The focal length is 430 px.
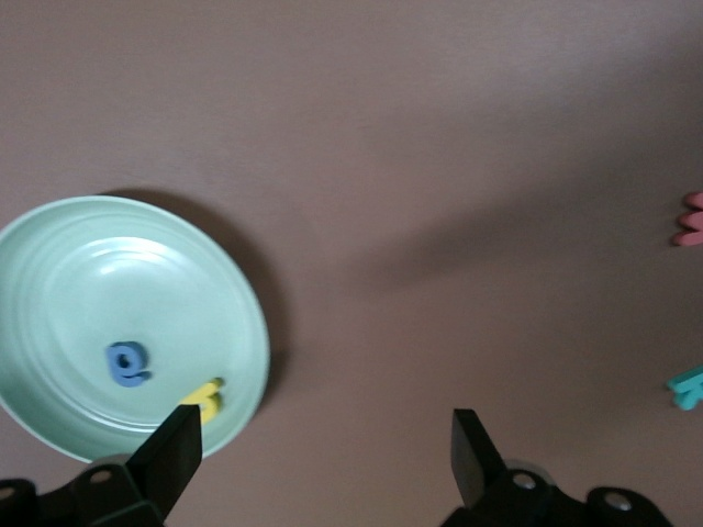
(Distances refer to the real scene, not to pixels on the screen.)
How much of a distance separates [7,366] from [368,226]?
0.890 feet

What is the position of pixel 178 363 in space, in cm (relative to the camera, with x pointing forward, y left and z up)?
(30.9, 12.8, -7.0)

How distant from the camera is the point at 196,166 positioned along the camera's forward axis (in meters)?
0.278

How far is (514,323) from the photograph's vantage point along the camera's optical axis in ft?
1.009

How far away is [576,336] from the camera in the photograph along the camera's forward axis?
1.018 ft

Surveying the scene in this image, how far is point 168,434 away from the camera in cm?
12.5

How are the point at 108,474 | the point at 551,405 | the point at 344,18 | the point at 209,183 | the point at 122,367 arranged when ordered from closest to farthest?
the point at 108,474
the point at 344,18
the point at 209,183
the point at 122,367
the point at 551,405

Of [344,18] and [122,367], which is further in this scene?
[122,367]

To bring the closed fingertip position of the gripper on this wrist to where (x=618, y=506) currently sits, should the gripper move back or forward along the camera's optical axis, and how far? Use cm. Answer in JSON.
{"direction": "back", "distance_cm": 7.1}

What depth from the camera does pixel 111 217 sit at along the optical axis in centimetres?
27.5

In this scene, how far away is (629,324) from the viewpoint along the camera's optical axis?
30.8 centimetres

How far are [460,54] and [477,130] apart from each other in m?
0.047

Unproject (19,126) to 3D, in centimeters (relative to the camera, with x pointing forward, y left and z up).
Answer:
(27.2, 21.6, 9.1)

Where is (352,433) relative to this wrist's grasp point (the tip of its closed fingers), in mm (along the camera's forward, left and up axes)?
(166, -8, -66)

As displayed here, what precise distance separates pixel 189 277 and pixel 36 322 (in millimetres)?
117

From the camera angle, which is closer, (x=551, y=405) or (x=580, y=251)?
(x=580, y=251)

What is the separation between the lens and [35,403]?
304mm

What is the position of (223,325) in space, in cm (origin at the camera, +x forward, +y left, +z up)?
(30.0, 9.3, -4.0)

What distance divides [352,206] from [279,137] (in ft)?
0.212

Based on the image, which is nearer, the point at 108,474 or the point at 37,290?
the point at 108,474

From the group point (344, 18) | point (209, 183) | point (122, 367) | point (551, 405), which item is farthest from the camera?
point (551, 405)

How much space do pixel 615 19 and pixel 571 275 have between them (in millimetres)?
162

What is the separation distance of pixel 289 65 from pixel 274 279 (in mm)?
139

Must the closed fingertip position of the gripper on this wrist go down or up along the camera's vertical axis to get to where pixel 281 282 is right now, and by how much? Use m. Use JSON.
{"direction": "up", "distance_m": 0.052}

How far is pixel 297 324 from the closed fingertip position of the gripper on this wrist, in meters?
0.147

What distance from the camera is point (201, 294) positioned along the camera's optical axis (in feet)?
0.968

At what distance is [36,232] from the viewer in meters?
0.273
